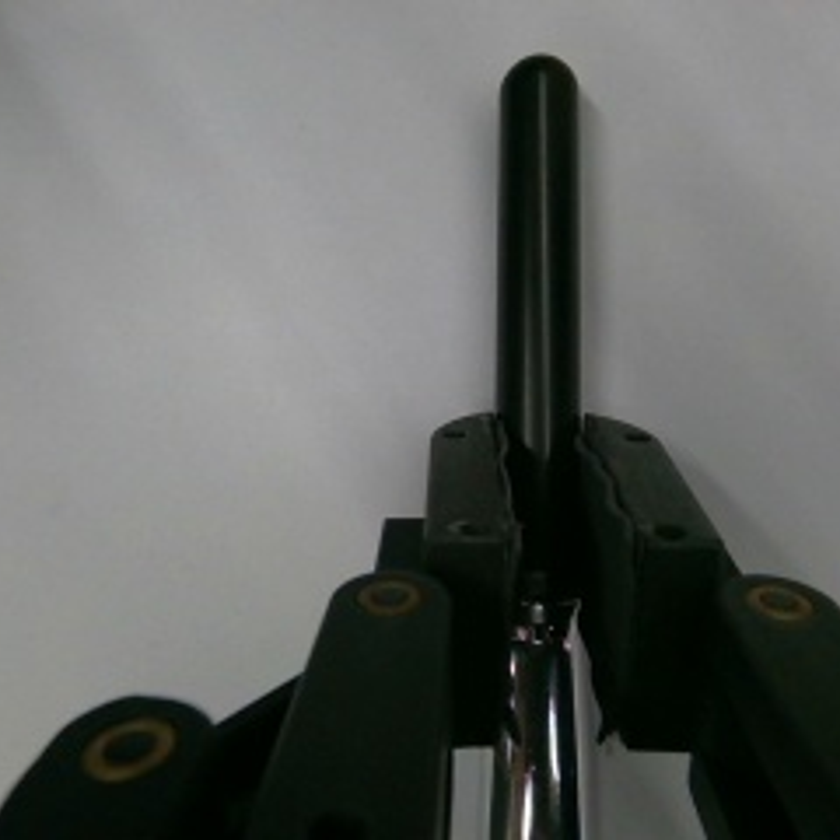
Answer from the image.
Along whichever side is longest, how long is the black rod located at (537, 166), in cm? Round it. about 6 cm
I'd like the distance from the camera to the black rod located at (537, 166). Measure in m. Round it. about 0.09 m
